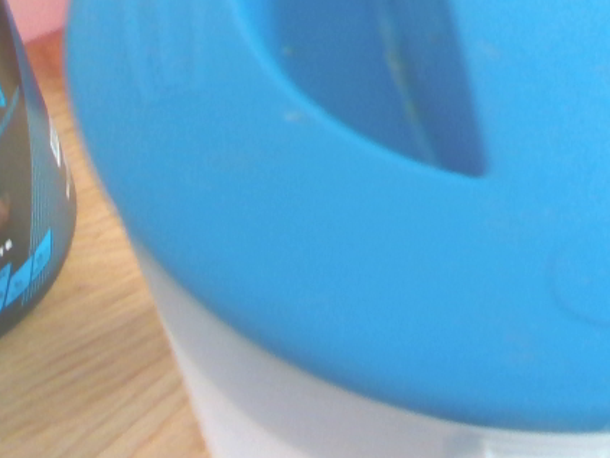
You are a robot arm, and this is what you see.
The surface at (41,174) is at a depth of 31.8 centimeters.
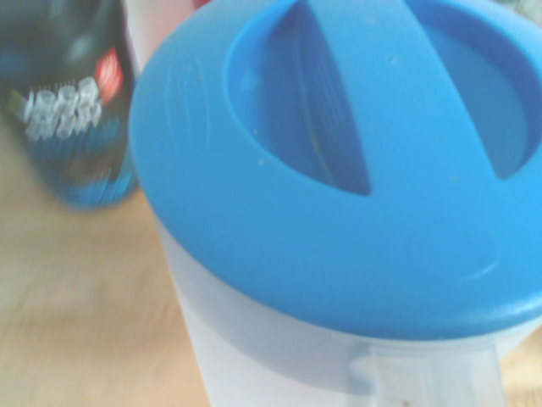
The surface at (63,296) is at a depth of 48.1 centimeters.
